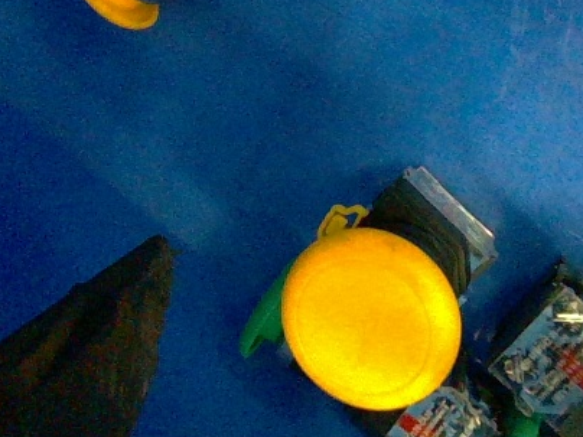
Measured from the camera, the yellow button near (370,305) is 10.9 centimeters away.
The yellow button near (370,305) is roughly 3.6 centimeters across.
